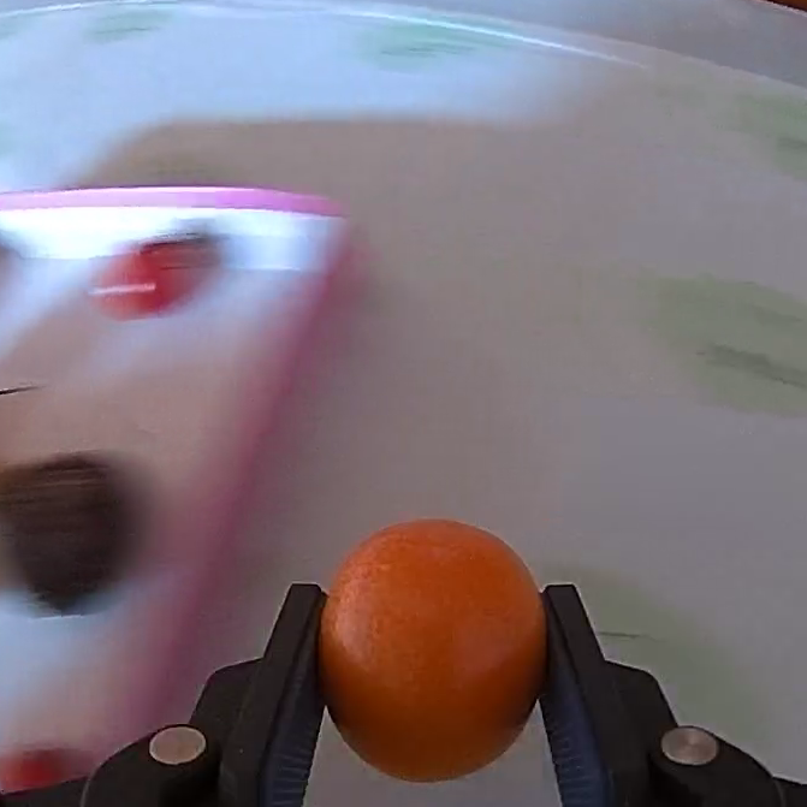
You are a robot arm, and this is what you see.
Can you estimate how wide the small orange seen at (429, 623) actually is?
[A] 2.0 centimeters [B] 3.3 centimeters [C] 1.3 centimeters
[B] 3.3 centimeters
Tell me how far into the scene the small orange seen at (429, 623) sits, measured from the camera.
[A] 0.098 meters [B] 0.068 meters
[A] 0.098 meters
